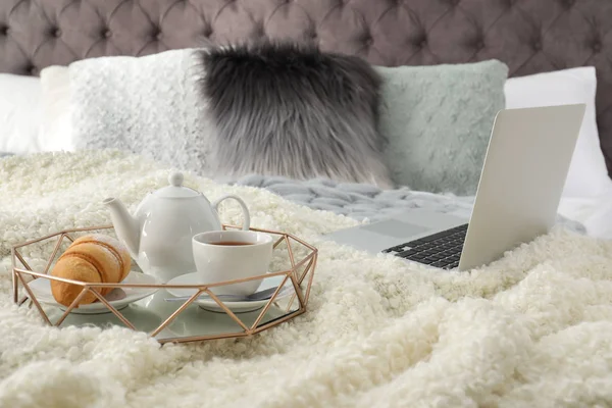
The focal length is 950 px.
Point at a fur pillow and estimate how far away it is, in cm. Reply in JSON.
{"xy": [293, 113], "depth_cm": 200.4}
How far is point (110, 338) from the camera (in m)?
0.989
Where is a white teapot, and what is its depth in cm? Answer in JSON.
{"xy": [167, 226], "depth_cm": 116.3}
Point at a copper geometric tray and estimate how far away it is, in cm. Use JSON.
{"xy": [173, 313], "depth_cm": 101.7}
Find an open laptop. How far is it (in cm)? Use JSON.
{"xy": [496, 202], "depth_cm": 122.4}
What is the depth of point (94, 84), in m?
2.157
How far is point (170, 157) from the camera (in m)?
2.078
